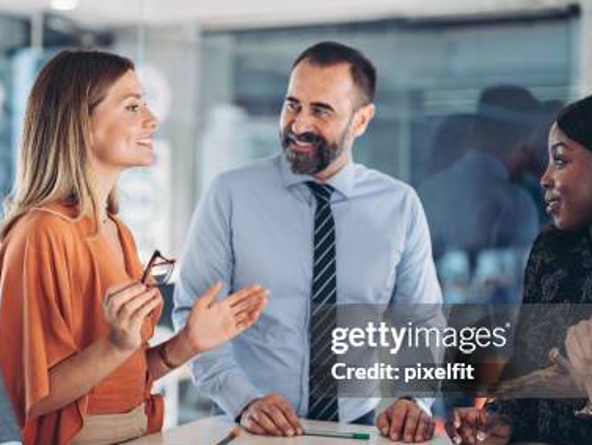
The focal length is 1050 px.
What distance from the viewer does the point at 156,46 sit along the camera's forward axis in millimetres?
5970

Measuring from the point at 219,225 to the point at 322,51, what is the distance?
1.98 feet

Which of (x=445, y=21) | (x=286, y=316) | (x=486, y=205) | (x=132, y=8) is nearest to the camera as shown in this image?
(x=286, y=316)

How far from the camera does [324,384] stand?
118 inches

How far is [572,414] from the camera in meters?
2.40

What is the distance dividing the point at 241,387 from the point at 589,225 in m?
0.96

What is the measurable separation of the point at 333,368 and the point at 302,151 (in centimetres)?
63

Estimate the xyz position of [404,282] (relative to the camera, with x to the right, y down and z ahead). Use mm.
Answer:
(317, 176, 3103)

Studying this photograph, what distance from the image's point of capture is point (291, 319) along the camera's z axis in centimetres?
301

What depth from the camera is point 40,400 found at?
2.24m

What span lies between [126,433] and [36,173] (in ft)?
2.15

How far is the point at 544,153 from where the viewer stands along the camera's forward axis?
12.8 ft

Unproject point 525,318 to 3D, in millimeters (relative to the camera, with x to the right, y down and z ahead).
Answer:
(555, 233, 2583)

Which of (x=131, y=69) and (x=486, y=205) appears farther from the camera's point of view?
(x=486, y=205)

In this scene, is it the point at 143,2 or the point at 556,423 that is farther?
the point at 143,2

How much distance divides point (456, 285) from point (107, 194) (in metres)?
2.23

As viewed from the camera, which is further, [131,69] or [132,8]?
[132,8]

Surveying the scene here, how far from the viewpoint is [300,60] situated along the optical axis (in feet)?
10.4

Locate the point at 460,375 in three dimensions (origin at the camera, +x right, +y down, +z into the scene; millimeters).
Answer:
(498, 462, 3207)

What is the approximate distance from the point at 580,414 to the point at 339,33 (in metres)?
3.42

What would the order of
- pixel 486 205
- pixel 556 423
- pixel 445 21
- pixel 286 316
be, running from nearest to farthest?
pixel 556 423 < pixel 286 316 < pixel 486 205 < pixel 445 21

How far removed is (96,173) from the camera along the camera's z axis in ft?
8.27

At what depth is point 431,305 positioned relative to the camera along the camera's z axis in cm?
313
